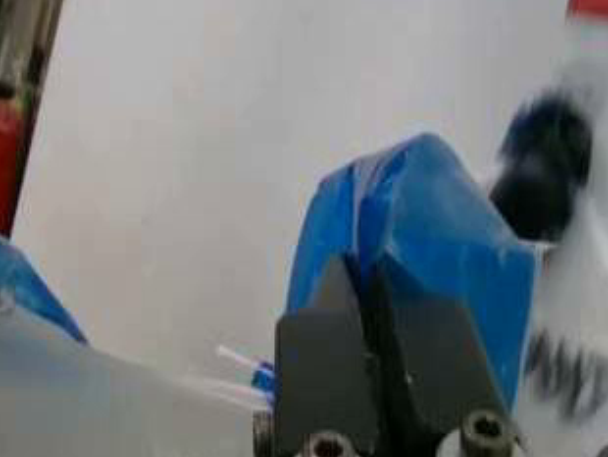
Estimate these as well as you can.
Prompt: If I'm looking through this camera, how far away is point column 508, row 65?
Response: Around 50.6 centimeters

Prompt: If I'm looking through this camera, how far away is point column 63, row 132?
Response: Around 94.1 centimeters

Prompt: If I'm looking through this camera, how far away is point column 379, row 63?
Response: Around 58.8 centimeters

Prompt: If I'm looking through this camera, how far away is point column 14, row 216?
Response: Around 105.7 centimeters

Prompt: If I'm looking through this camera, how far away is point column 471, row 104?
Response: Around 52.1 centimeters

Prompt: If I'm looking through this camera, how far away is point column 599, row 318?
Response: Around 41.3 centimeters

